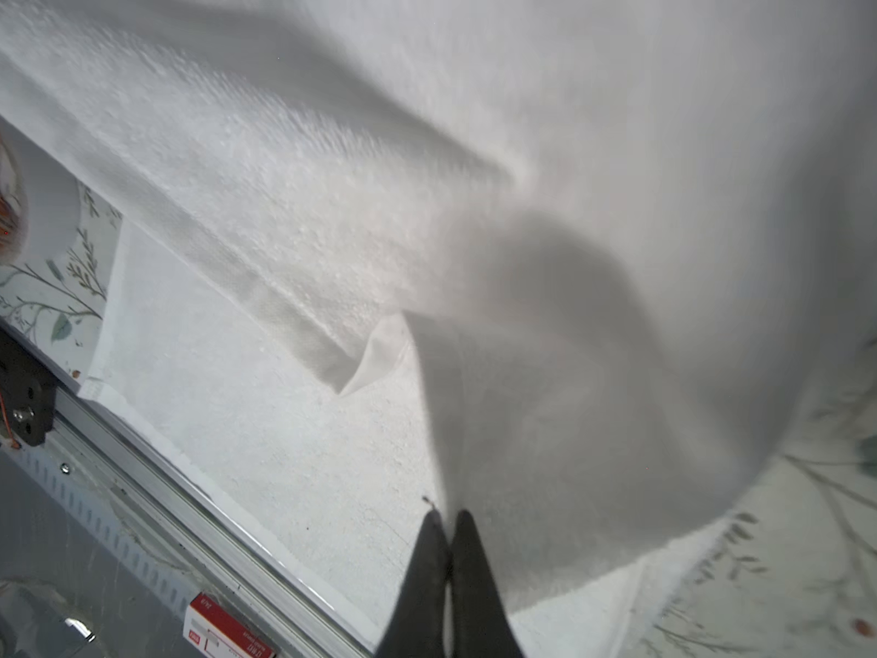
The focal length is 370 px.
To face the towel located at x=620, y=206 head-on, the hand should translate 62 mm to the right and 62 mm up.
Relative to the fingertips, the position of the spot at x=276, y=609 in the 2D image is lower.
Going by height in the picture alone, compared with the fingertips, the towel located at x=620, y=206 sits higher.
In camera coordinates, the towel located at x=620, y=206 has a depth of 131 mm.
